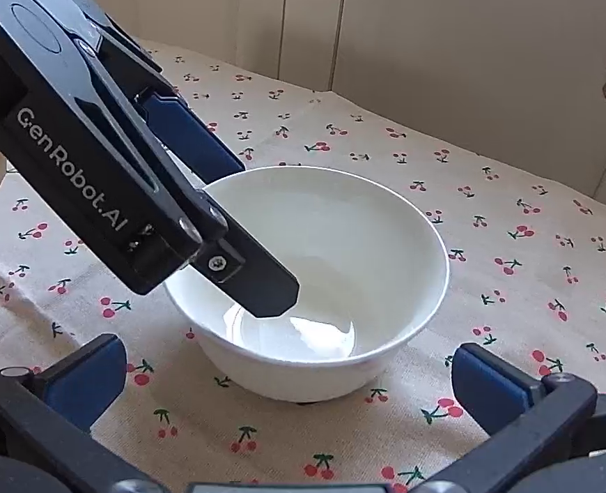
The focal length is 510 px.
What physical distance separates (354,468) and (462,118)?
0.53 meters

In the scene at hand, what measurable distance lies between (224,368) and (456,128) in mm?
528

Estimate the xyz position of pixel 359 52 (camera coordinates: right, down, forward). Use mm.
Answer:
(74, -251, 640)

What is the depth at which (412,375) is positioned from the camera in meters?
0.22

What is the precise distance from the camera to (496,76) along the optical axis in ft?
1.84

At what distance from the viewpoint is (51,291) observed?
0.774ft

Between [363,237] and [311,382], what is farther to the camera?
[363,237]

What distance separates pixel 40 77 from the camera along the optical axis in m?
0.09

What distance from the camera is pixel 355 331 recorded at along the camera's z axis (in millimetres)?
225

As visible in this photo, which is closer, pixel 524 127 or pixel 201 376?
pixel 201 376

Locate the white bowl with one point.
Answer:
(308, 296)

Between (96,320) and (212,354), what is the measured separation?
0.251 ft

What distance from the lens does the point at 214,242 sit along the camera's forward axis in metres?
0.14

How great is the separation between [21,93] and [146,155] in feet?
0.13

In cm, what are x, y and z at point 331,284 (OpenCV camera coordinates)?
(1.3, 1.7, 23.7)

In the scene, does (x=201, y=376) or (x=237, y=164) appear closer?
(x=201, y=376)

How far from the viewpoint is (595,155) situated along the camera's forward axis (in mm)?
543

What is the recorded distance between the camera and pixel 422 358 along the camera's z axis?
228mm
